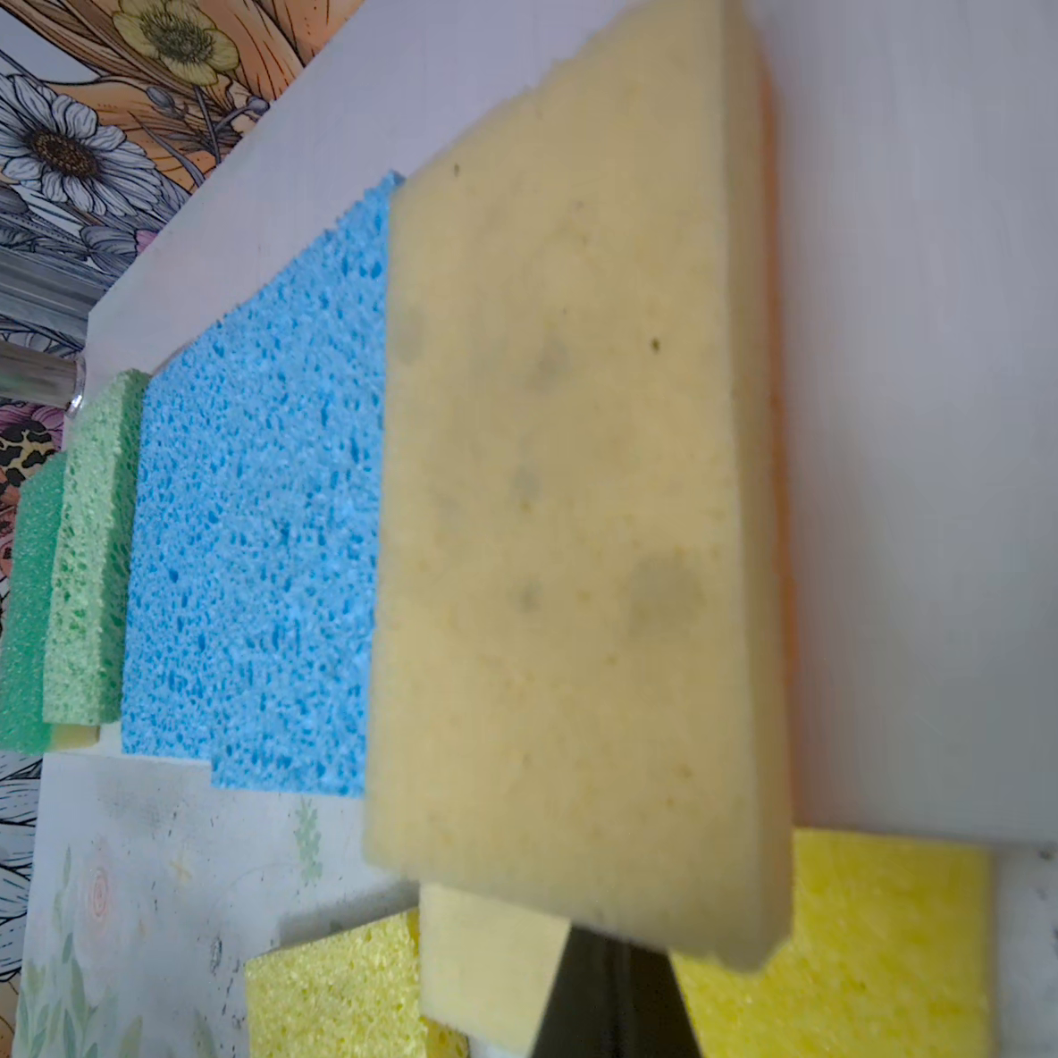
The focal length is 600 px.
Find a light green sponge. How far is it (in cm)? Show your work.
Position in the image: (102, 444)
Opposite edges: (79, 724), (107, 385)
Size in the image = sqrt((107 - 79)**2 + (724 - 385)**2) = 340 px
Real size ~ 11.3 cm
Distance = focal length * real size / size in the image = 600 * 11.3 / 340 = 19.9 cm
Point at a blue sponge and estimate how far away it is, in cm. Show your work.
Position in the image: (263, 415)
Opposite edges: (240, 787), (271, 282)
Size in the image = sqrt((271 - 240)**2 + (787 - 282)**2) = 506 px
Real size ~ 11.8 cm
Distance = focal length * real size / size in the image = 600 * 11.8 / 506 = 14.0 cm
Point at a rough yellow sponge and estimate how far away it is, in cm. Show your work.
Position in the image: (578, 765)
Opposite edges: (577, 55), (577, 919)
Size in the image = 919 - 55 = 864 px
Real size ~ 11.7 cm
Distance = focal length * real size / size in the image = 600 * 11.7 / 864 = 8.1 cm
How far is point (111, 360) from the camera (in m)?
0.517
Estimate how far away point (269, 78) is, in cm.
39.3
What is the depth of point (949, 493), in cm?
7.3
